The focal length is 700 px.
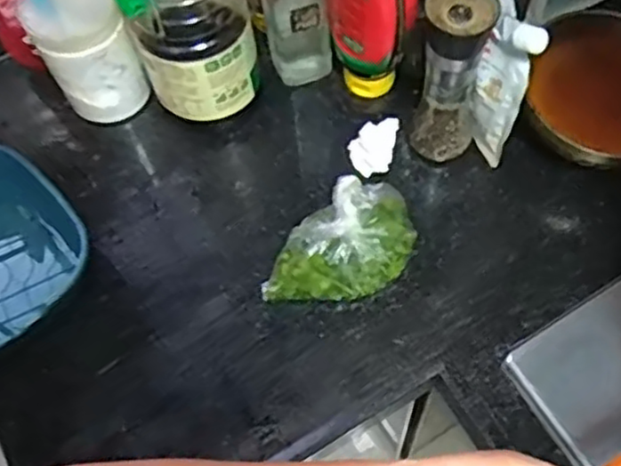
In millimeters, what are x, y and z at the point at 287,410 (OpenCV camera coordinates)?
(-18, 151, 598)

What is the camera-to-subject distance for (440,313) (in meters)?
0.627

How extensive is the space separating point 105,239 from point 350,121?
0.263 meters

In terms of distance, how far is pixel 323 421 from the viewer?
591mm

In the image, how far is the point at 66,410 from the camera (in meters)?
0.601

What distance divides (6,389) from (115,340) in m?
0.091

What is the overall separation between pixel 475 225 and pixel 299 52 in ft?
0.844

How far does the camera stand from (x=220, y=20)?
0.619 metres

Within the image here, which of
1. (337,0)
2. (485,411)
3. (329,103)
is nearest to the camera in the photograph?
(485,411)

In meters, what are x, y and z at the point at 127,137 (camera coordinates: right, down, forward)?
(-0.182, -0.096, 0.743)

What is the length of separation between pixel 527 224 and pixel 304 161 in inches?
9.12

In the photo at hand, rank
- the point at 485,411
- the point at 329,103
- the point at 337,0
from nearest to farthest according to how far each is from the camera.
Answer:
1. the point at 485,411
2. the point at 337,0
3. the point at 329,103

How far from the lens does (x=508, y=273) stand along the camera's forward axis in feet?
2.111

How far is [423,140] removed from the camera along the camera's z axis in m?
0.681

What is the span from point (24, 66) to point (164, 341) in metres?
0.365

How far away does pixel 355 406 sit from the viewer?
598mm

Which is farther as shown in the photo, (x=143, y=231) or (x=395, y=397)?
(x=143, y=231)

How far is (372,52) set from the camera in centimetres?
66.3

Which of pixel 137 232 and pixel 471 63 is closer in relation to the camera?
pixel 471 63

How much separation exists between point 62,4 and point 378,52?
12.01 inches

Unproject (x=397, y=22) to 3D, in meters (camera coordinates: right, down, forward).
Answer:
(0.079, -0.189, 0.634)

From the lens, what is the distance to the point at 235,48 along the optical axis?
64.8cm
